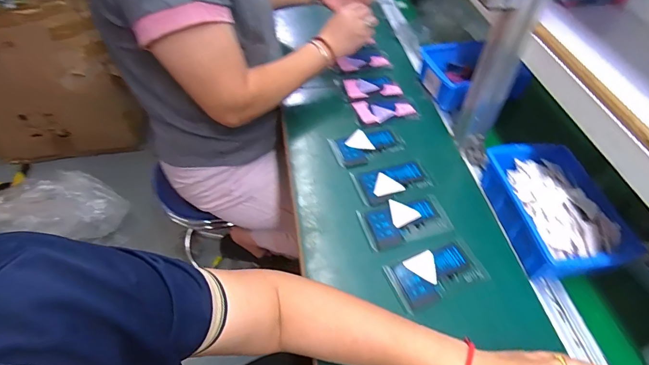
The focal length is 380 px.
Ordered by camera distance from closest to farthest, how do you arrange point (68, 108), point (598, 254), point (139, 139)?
point (598, 254) < point (68, 108) < point (139, 139)

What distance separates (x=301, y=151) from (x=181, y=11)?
0.936 ft

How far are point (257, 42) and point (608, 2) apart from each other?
52.9 centimetres

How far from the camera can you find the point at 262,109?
65.1 cm

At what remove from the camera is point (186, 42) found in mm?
525

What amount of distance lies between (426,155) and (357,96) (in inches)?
7.36

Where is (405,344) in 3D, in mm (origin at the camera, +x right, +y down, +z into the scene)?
(81, 160, 378)

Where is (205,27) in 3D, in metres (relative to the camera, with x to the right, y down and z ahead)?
(-0.165, -0.214, 0.529)

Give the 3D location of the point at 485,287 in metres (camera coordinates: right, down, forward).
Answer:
(0.210, 0.136, 0.498)

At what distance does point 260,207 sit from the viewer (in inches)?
32.28

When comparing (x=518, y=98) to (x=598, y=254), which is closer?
(x=598, y=254)

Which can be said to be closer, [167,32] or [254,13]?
[167,32]

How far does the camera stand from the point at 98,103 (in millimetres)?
1355

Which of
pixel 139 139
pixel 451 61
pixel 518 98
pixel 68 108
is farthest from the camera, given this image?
pixel 139 139

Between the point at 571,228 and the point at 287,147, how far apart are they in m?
0.440

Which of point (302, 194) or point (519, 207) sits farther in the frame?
point (302, 194)

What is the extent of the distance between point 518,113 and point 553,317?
0.399m

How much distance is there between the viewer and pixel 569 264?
0.475 meters

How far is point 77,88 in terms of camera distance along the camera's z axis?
51.64 inches

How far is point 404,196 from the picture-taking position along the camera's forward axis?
0.595m

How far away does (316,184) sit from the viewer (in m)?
0.616

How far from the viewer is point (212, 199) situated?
0.820m

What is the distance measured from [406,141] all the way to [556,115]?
273mm
